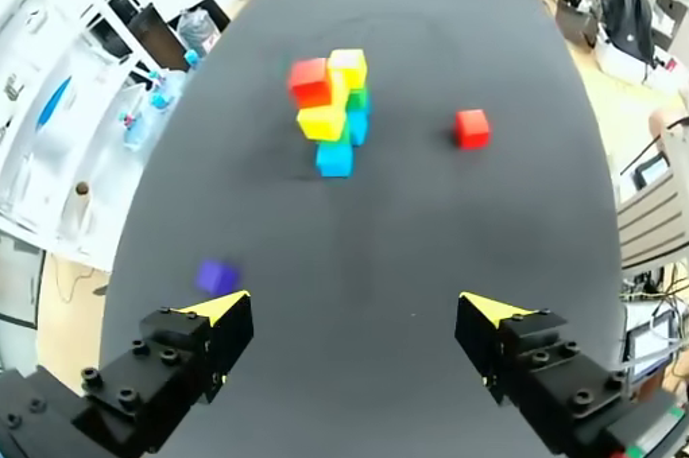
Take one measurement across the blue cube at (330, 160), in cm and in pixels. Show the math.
True size ≈ 3.7 cm
Endpoints: (316, 160), (352, 160)
Apparent size = 352 − 316 = 36 px
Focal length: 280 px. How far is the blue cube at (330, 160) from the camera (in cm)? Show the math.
Depth = focal length × true size ÷ apparent size = 280 × 3.7 ÷ 36 = 28.8 cm
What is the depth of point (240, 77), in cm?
42.2
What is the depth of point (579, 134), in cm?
26.7
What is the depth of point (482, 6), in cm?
39.4
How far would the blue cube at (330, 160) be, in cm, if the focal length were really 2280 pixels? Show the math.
Depth = focal length × true size ÷ apparent size = 2280 × 3.7 ÷ 36 = 234.3 cm
